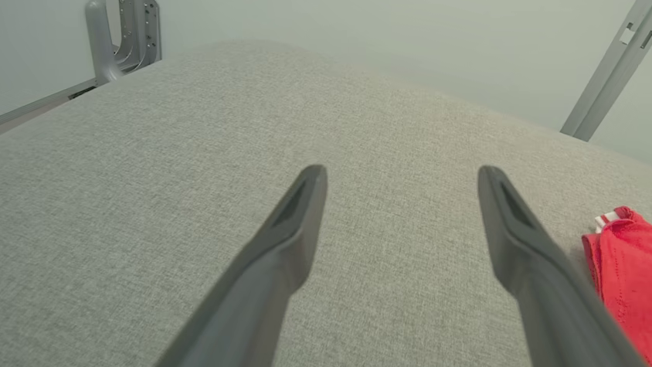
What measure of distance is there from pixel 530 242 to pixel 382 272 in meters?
0.16

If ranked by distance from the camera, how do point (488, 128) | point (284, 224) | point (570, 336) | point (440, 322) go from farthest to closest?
1. point (488, 128)
2. point (440, 322)
3. point (284, 224)
4. point (570, 336)

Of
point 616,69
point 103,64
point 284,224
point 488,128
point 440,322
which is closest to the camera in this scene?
point 284,224

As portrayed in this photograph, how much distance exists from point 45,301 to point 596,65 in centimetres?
76.8

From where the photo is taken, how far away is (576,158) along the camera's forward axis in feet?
1.23

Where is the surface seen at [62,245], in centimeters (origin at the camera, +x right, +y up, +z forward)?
(-13.6, -3.2, 22.1)

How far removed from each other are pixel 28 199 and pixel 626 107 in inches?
32.01

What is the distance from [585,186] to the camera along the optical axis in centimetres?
33.3

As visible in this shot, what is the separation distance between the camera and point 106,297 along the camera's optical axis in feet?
0.67

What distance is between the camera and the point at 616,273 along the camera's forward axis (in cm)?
22.9

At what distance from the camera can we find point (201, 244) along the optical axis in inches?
9.03

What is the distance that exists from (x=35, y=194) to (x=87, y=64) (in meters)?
0.62

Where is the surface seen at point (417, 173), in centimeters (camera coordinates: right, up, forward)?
(7.5, 0.8, 30.2)

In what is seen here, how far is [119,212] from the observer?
23.9 cm

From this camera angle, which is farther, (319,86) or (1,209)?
(319,86)

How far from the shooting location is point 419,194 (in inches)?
11.14

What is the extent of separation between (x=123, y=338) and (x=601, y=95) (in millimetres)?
756

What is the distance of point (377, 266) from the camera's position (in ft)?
0.76

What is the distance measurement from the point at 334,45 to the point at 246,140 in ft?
1.61

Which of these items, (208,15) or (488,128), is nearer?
(488,128)

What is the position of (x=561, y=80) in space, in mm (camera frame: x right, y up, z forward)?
(430, 188, 624)

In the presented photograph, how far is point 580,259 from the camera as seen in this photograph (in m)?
0.25

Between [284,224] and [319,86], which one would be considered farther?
[319,86]
